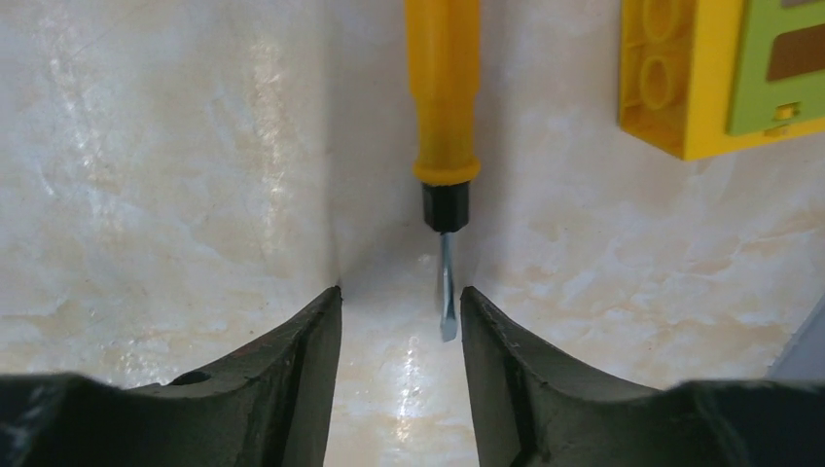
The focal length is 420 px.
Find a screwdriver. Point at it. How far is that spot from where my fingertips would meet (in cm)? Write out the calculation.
Where the fingertips would meet: at (401, 294), depth ≈ 14.9 cm
Screwdriver: at (442, 19), depth ≈ 9.8 cm
Forward = object depth - fingertip depth = 9.8 - 14.9 = -5.1 cm
Right of the fingertips ≈ 1.1 cm
Down from the fingertips ≈ -7.1 cm
Total distance = √(forward² + right² + down²) = √((-5.1)² + 1.1² + (-7.1)²) = 8.8 cm
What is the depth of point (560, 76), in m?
0.12
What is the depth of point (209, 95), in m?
0.12
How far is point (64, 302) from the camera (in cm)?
14.8
